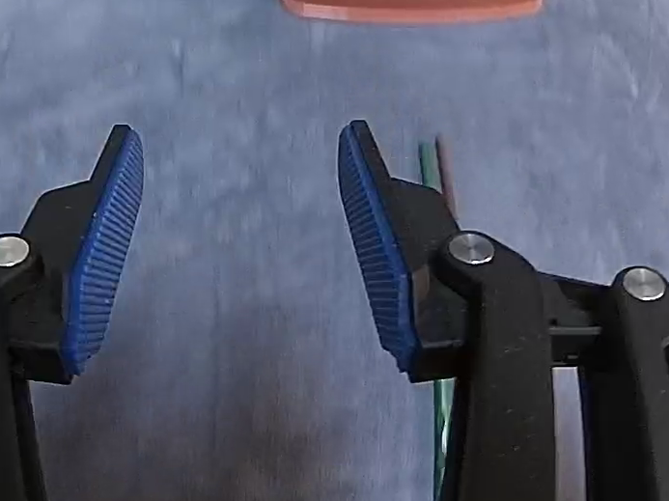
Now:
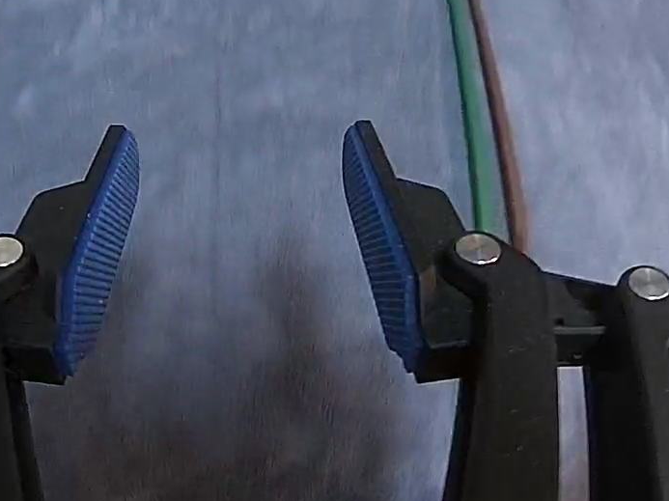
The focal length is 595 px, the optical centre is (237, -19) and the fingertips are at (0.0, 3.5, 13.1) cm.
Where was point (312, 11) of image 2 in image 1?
[300, 205]
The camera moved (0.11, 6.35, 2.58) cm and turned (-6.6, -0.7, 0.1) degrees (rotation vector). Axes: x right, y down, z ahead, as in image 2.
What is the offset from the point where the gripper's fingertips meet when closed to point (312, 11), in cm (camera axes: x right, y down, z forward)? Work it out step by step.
Match in image 1: (300, 205)
Lens distortion: too large to triangulate
Estimated depth ≈ 25.3 cm
Right of the camera = (x − centre x) × depth / focal length = (312 − 237) × 25.3 / 595 = 3.2 cm
Down from the camera = (y − centre y) × depth / focal length = (11 − (-19)) × 25.3 / 595 = 1.3 cm
From the fingertips = (right, down, depth) − fingertips = (3.2, 1.3, 25.3) − (0.0, 3.5, 13.1) = (3.2, -2.2, 12.2) cm
Would the fingertips close on that exact spot? no
